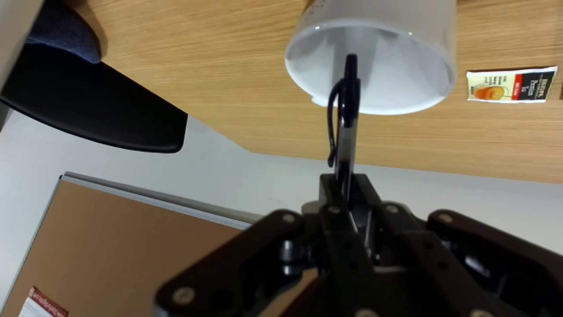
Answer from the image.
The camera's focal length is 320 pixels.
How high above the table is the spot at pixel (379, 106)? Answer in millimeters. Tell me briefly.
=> Measured up from the table, the spot at pixel (379, 106) is at 90 mm.
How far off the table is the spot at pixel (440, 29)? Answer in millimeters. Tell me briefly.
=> Measured up from the table, the spot at pixel (440, 29) is at 77 mm.
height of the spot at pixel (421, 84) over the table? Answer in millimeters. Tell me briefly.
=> The spot at pixel (421, 84) is 84 mm above the table.
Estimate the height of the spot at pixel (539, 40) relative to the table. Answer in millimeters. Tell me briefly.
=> The spot at pixel (539, 40) is 0 mm above the table.
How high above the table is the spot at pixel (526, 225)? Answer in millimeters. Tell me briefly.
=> The spot at pixel (526, 225) is 70 mm above the table.
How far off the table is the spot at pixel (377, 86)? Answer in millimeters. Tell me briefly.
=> The spot at pixel (377, 86) is 80 mm above the table.
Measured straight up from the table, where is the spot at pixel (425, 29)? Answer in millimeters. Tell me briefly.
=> Measured up from the table, the spot at pixel (425, 29) is at 85 mm.
